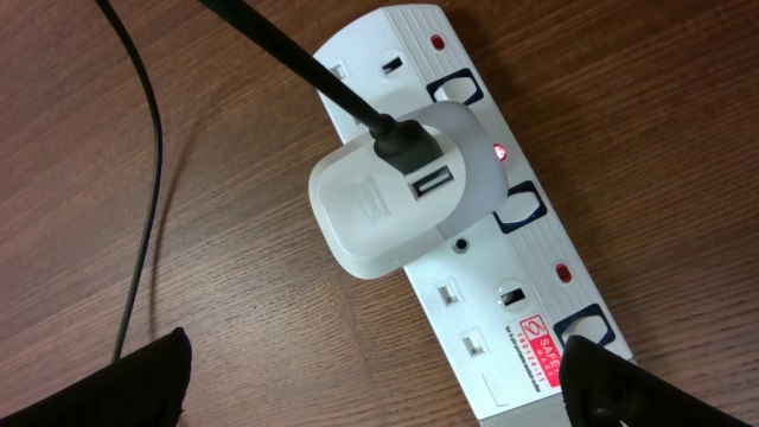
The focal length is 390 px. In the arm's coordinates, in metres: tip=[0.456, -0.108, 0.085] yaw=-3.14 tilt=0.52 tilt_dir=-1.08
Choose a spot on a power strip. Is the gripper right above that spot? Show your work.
Power strip: at (504, 288)
Spot straight below the gripper: (419, 300)
Offset right in the image ≈ 0.034 m
Offset up in the image ≈ 0.007 m
Image right, in the arm's axes = (cos(yaw), sin(yaw)) = (cos(-3.14), sin(-3.14)) = (-1.000, -0.002)
Image up, in the arm's axes = (-sin(yaw), cos(yaw)) = (0.002, -1.000)
Move = offset right × image right + offset up × image up = 0.034 × (-1.000, -0.002) + 0.007 × (0.002, -1.000) = (-0.034, -0.007) m
Goal = tip + move = (0.456, -0.108) + (-0.034, -0.007) = (0.422, -0.115) m
Distance to move = √((-0.034)² + (-0.007)²) = 0.035 m
Lined up (within 0.02 m)? 0.035 ≥ 0.02, so no
